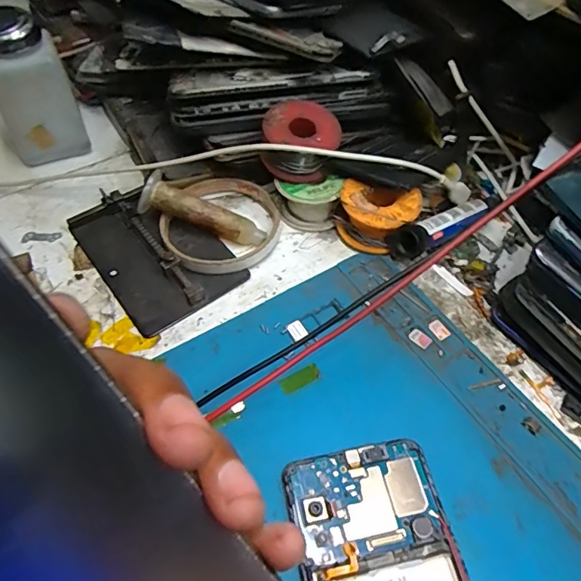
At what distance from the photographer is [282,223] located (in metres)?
0.34

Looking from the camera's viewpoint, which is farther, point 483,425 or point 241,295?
point 241,295

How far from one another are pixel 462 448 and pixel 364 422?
5.2 cm

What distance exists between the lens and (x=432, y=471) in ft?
0.81

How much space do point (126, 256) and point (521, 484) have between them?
0.27 meters

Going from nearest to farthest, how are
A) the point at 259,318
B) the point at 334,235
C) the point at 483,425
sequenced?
1. the point at 483,425
2. the point at 259,318
3. the point at 334,235

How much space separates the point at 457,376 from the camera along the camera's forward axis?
27.7 cm

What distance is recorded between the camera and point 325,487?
0.24 m

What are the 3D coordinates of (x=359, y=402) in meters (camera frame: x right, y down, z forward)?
(0.039, 0.063, 0.269)

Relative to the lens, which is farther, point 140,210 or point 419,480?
point 140,210

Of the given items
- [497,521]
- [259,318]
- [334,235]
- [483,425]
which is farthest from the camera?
[334,235]

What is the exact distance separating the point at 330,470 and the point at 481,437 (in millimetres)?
84

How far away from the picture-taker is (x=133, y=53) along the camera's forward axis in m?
0.39

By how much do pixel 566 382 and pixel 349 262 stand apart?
0.15m

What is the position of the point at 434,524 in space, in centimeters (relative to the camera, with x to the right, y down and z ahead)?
(6.8, 11.0, 22.6)

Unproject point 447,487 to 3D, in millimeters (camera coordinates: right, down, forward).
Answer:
(79, 99, 242)

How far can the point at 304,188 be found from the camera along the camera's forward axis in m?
0.33

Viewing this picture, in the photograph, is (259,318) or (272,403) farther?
(259,318)

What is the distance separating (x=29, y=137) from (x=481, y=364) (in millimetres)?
366

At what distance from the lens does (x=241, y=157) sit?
0.34 metres

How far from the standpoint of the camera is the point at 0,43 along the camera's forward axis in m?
0.33

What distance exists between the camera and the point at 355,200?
31.8 cm

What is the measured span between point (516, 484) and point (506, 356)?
0.246 ft
